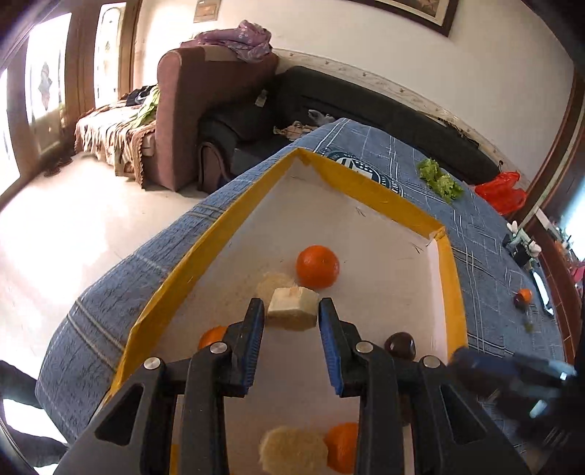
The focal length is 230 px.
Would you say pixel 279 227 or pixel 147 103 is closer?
pixel 279 227

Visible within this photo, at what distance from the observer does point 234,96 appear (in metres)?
1.13

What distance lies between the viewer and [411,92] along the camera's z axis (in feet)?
3.83

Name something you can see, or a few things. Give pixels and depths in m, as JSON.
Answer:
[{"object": "yellow-rimmed tray", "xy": [377, 204], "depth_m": 0.277}, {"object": "pale fruit chunk", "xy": [292, 314], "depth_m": 0.110}]

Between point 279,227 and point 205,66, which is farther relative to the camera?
point 205,66

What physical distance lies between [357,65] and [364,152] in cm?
138.6

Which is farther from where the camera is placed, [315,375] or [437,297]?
[437,297]

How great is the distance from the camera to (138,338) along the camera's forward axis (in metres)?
0.09

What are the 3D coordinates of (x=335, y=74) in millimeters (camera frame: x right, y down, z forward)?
(322, -1272, 1288)

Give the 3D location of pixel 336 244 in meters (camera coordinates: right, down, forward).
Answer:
(0.046, -0.002, 0.227)

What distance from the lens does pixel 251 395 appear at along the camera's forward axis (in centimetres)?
11.8

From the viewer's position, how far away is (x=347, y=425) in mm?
100

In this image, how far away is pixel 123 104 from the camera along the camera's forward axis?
1397 millimetres

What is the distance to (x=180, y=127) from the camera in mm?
988

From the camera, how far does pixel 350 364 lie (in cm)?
7.0

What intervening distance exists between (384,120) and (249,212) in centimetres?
143.1

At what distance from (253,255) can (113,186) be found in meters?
1.73

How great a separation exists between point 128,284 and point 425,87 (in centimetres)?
186.1
